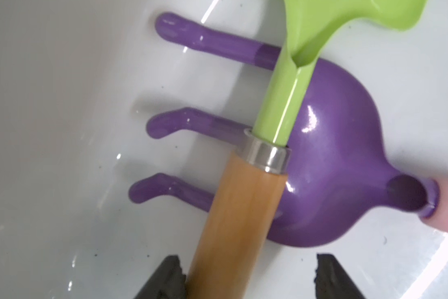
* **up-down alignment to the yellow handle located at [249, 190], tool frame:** 1in up.
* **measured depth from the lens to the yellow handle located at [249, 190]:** 4in.
